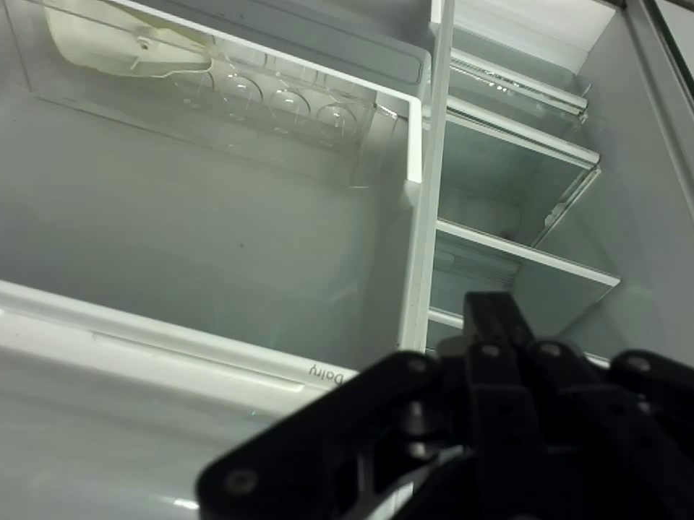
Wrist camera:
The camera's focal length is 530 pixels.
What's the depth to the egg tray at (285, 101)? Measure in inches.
22.1 inches from the camera.
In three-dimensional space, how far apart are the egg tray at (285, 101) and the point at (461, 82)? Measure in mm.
They're about 909 millimetres apart.
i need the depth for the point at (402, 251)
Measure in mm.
Depth: 474 millimetres.
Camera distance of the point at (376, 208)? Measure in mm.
About 564 millimetres.
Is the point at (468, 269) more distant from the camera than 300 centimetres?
No
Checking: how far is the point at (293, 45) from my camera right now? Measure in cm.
Approximately 45.3 centimetres.
